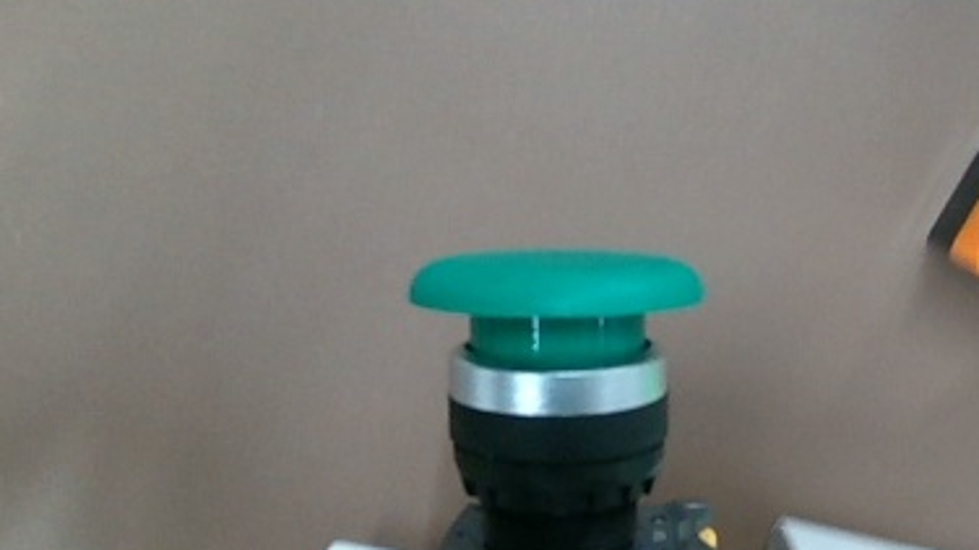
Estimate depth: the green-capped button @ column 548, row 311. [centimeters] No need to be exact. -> 13 centimetres
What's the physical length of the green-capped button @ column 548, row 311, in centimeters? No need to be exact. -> 3 centimetres
